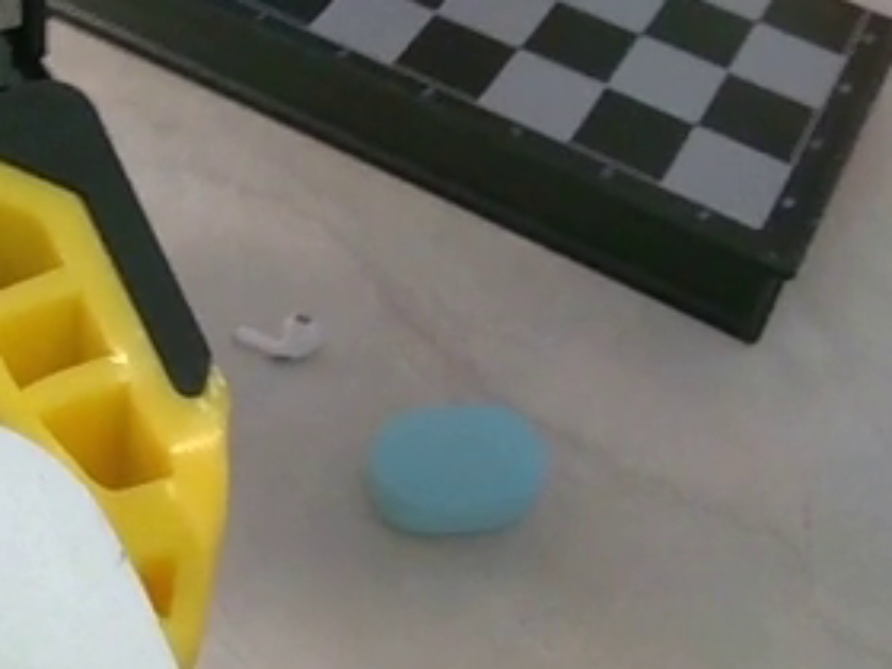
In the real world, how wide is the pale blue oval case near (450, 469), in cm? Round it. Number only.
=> 6
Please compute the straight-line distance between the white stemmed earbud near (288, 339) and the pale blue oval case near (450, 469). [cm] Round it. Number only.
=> 8
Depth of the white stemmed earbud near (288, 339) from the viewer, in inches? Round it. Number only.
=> 18
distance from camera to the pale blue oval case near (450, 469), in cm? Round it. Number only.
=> 42
